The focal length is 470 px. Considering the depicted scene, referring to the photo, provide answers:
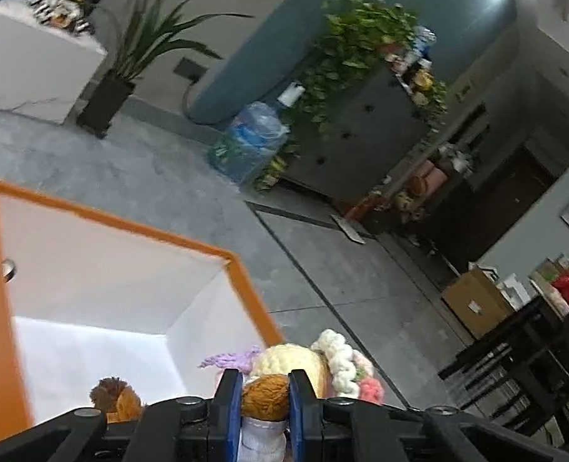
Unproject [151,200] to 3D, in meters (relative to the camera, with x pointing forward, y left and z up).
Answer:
(1.545, 0.450, 0.108)

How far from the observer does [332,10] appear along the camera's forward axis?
211.6 cm

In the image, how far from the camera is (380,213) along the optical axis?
409.3cm

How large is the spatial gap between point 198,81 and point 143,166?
2.105ft

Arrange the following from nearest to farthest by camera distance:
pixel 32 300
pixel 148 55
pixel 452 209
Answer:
pixel 32 300 < pixel 148 55 < pixel 452 209

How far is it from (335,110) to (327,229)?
0.805 m

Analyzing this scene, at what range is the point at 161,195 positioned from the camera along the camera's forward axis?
1.631 m

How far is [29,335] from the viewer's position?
0.301 m

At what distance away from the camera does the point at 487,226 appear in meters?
4.961

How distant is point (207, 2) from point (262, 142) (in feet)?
2.299

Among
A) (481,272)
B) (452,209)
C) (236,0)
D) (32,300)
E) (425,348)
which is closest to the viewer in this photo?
(32,300)

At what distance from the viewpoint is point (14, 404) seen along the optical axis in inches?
6.00

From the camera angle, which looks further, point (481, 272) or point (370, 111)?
point (481, 272)

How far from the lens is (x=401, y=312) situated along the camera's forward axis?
8.949ft

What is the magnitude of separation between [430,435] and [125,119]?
6.719 ft

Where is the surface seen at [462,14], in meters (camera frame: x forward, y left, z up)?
(2.942, -1.279, 1.583)

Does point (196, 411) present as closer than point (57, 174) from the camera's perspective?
Yes

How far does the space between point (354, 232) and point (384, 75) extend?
128.4 cm

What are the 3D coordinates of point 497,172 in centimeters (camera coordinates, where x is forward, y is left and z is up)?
(505.5, -249.6, 72.4)

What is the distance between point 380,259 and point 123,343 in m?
3.166

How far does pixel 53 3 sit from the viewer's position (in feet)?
3.952

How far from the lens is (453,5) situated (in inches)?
109.34

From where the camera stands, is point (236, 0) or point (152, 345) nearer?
point (152, 345)
